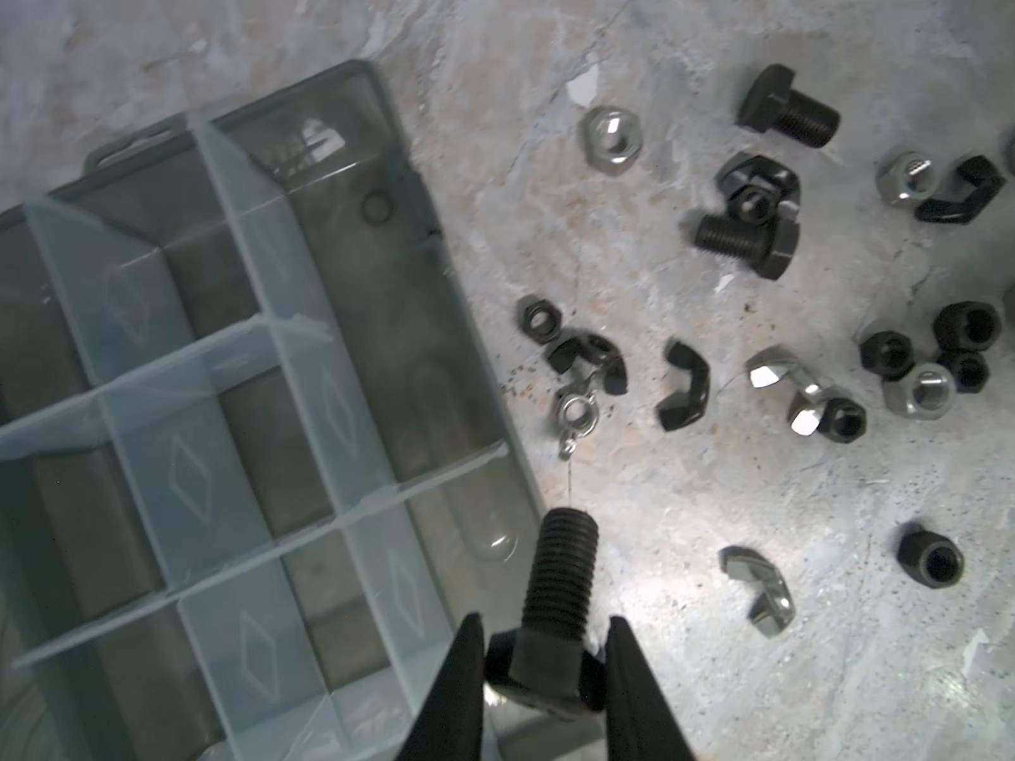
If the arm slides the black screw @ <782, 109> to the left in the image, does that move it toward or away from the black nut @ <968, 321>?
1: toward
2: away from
2

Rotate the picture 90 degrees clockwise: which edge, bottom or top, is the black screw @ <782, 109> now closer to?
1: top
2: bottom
2

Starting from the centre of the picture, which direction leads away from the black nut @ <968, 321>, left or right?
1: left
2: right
1

